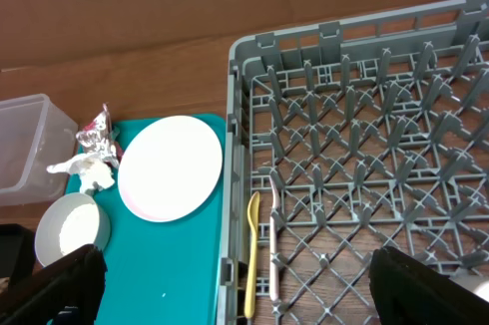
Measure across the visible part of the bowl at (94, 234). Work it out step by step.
Real size ≈ 12.5 cm
Edge pixels: (34, 236), (106, 216)
Size in pixels = sqrt((106 - 34)^2 + (236 - 216)^2) = 75 px
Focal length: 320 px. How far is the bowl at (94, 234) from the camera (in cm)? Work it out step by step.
Depth = focal length * real size / size in pixels = 320 * 12.5 / 75 = 53.3 cm
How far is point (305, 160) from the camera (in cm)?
47.6
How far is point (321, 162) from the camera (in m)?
0.477
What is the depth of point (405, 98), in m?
0.471
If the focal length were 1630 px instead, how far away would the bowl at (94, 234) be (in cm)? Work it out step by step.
Depth = focal length * real size / size in pixels = 1630 * 12.5 / 75 = 271.7 cm
